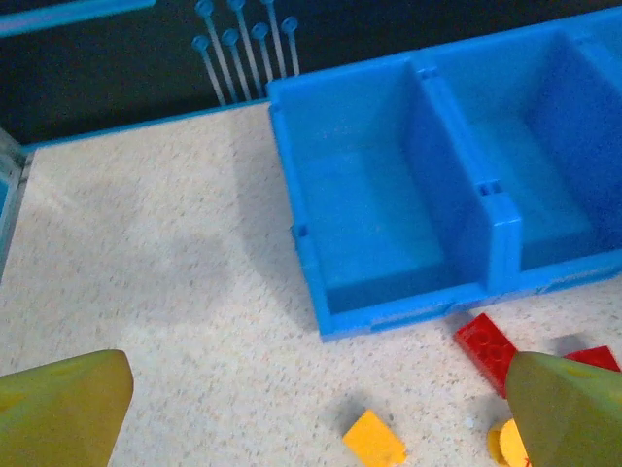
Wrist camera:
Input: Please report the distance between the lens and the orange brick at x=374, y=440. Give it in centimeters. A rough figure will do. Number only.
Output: 29
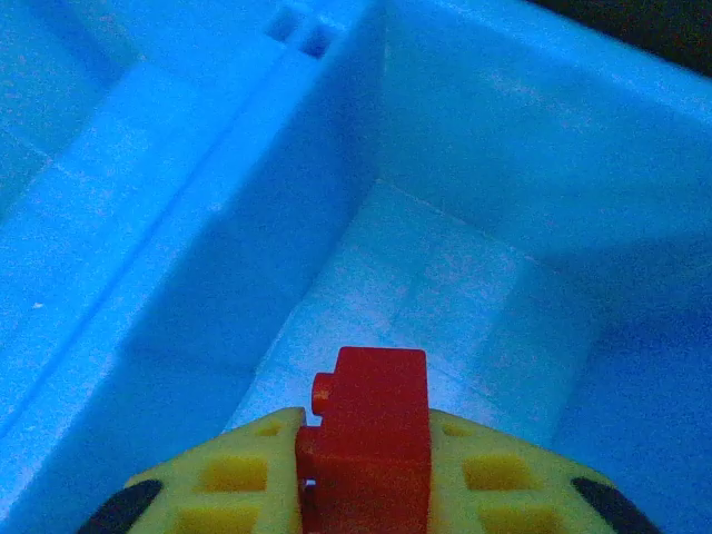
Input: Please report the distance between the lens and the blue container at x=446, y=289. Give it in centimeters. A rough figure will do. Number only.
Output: 20
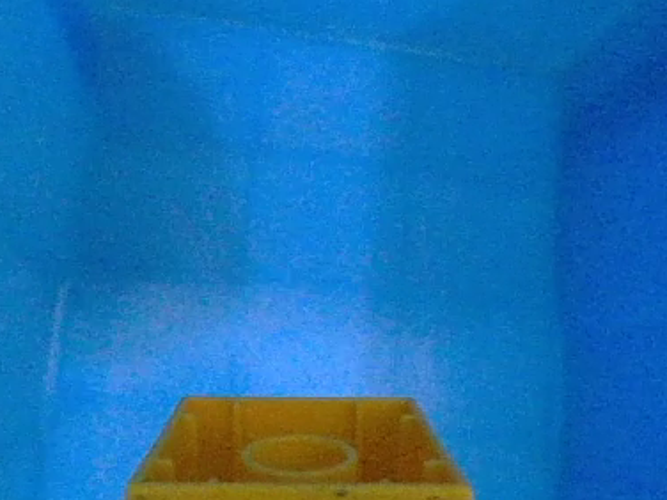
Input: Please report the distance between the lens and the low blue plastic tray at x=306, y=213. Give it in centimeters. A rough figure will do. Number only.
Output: 18
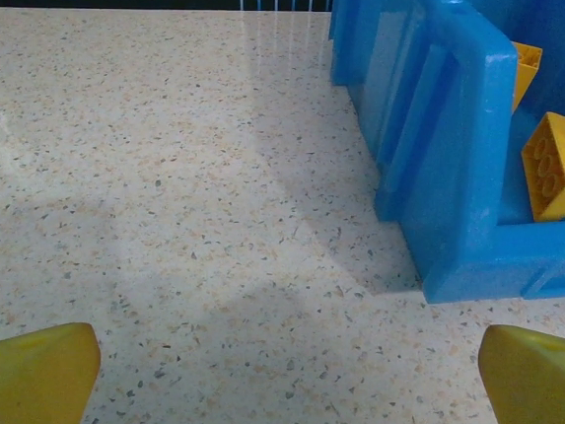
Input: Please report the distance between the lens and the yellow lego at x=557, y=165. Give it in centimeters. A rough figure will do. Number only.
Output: 21
